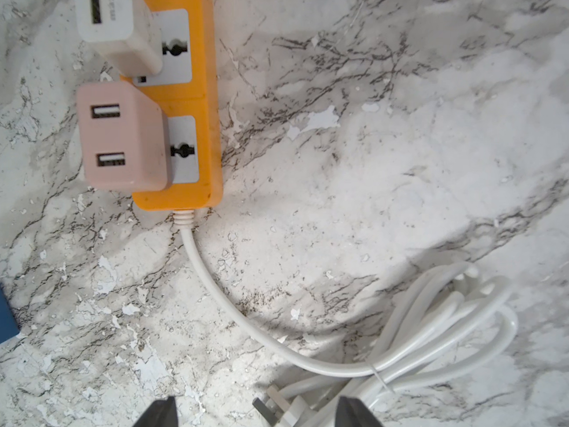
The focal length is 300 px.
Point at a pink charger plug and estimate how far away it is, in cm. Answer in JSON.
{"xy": [120, 135], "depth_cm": 12.5}
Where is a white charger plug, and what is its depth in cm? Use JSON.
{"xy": [116, 29], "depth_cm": 12.7}
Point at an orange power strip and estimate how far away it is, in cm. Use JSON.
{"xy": [207, 102], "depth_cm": 16.3}
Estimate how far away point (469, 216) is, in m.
0.189
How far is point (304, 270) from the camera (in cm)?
20.3
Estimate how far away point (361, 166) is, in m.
0.190
